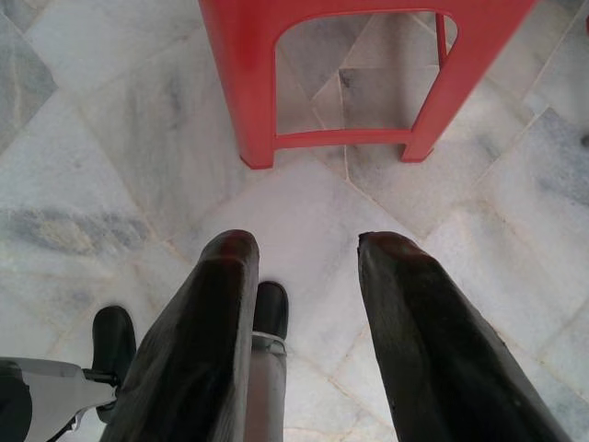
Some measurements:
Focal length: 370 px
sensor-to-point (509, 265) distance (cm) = 65
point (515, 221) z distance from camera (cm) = 65
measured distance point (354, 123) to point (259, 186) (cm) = 21
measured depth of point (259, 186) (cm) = 67
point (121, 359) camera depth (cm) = 63
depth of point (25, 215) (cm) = 69
